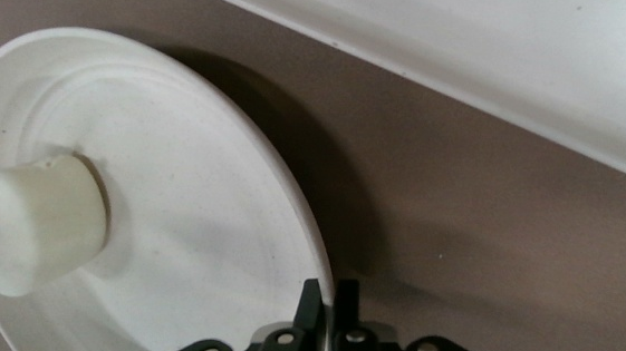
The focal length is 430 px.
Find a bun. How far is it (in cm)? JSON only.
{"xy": [46, 225], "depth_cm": 17.5}
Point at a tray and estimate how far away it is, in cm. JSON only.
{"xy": [446, 10], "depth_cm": 12.7}
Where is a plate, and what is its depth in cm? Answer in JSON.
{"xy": [169, 245], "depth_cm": 19.2}
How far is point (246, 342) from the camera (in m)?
0.187
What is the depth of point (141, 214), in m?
0.193
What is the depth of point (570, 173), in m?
0.128
